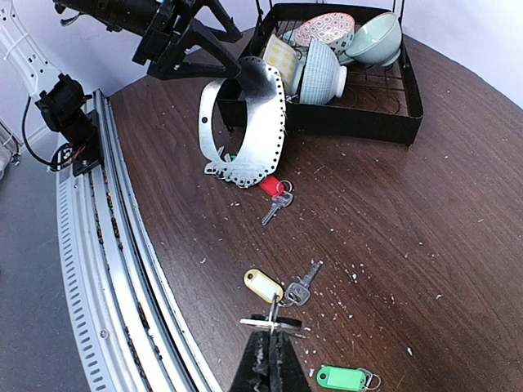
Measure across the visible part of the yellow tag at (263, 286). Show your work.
Real span ≈ 2.4 cm
Opposite edges: (257, 295), (270, 277)
Span in pixels = √((270 - 257)² + (295 - 277)²) = 22 px
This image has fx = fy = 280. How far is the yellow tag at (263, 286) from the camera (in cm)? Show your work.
Depth = focal length × real span / span in pixels = 280 × 2.4 / 22 = 30.5 cm
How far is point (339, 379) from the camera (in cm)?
22.2
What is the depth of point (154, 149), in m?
0.438
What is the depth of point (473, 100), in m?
0.403
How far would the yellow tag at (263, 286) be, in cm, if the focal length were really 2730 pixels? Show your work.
Depth = focal length × real span / span in pixels = 2730 × 2.4 / 22 = 297.8 cm
